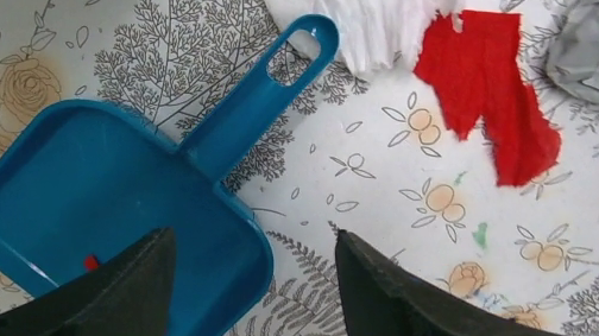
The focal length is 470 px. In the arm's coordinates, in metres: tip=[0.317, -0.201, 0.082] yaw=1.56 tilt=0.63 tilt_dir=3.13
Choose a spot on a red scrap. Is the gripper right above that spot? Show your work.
Red scrap: pixel (471, 67)
Going straight down, the gripper lands at: (257, 192)
Offset right in the image ≈ 0.085 m
Offset up in the image ≈ 0.055 m
Image right, in the arm's axes = (cos(yaw), sin(yaw)) = (cos(1.56), sin(1.56)) = (0.011, 1.000)
Image up, in the arm's axes = (-sin(yaw), cos(yaw)) = (-1.000, 0.011)
Move = offset right × image right + offset up × image up = 0.085 × (0.011, 1.000) + 0.055 × (-1.000, 0.011) = (-0.054, 0.086) m
New position = tip + move = (0.317, -0.201) + (-0.054, 0.086) = (0.263, -0.115) m
Distance to move = √((-0.054)² + 0.086²) = 0.102 m
Lined up (within 0.02 m)? 0.102 ≥ 0.02, so no
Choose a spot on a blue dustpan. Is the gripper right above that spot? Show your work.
Blue dustpan: pixel (87, 179)
Going straight down, the gripper lands at: (257, 192)
Offset right in the image ≈ -0.075 m
Offset up in the image ≈ 0.006 m
Image right, in the arm's axes = (cos(yaw), sin(yaw)) = (cos(1.56), sin(1.56)) = (0.011, 1.000)
Image up, in the arm's axes = (-sin(yaw), cos(yaw)) = (-1.000, 0.011)
Move = offset right × image right + offset up × image up = -0.075 × (0.011, 1.000) + 0.006 × (-1.000, 0.011) = (-0.007, -0.075) m
New position = tip + move = (0.317, -0.201) + (-0.007, -0.075) = (0.310, -0.276) m
Distance to move = √((-0.007)² + (-0.075)²) = 0.075 m
Lined up (within 0.02 m)? 0.075 ≥ 0.02, so no
